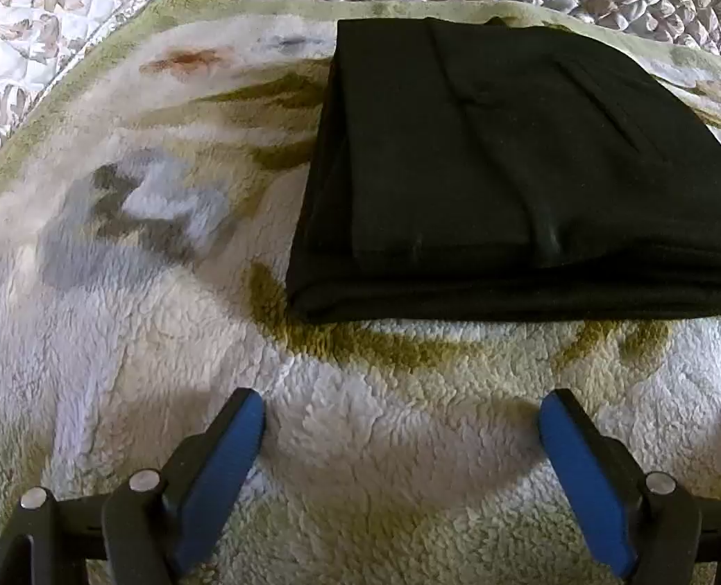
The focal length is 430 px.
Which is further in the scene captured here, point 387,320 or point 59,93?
point 59,93

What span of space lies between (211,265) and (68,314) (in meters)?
0.060

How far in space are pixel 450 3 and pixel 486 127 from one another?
29.4 centimetres

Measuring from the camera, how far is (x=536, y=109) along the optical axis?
0.493 ft

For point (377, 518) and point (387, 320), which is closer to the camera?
point (377, 518)

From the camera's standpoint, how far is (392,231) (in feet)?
0.371

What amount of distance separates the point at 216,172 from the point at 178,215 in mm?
31

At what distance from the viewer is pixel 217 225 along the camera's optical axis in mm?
159

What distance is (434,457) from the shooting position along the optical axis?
104 millimetres

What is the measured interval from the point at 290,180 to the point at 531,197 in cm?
10.6

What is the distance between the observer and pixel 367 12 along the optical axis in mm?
330

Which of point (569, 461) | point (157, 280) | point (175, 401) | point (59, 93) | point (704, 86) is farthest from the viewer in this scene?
point (704, 86)

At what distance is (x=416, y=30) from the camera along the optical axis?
190 millimetres

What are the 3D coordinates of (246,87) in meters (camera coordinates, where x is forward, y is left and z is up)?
(0.228, 0.070, 0.121)

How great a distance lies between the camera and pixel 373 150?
14.1 cm

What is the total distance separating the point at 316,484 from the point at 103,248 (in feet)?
0.403

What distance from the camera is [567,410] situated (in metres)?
0.094

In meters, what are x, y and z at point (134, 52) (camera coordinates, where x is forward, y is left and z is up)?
(0.257, 0.178, 0.180)

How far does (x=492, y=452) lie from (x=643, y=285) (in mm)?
72

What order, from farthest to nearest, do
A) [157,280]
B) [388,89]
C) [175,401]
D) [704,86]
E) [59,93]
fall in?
[704,86] → [59,93] → [388,89] → [157,280] → [175,401]

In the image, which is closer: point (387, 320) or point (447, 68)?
point (387, 320)

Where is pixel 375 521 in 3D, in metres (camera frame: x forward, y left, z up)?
(0.094, -0.003, -0.056)

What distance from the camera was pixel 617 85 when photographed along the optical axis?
167 millimetres
